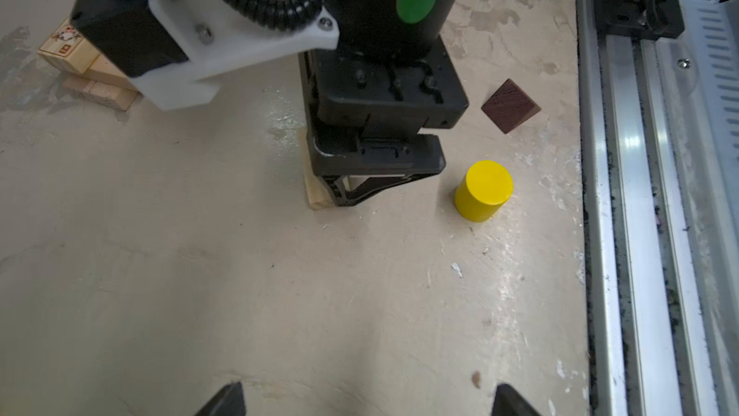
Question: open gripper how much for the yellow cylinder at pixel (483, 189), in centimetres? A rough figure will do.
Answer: 3 cm

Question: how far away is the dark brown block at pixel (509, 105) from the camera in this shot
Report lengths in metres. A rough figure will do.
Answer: 0.25 m

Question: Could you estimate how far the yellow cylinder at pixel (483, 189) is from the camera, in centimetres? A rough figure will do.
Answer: 20 cm

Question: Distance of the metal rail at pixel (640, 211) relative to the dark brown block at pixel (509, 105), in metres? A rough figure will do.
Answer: 0.12 m

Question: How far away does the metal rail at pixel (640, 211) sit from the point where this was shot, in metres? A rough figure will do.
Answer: 0.22 m

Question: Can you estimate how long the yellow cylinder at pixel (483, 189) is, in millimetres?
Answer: 41 mm

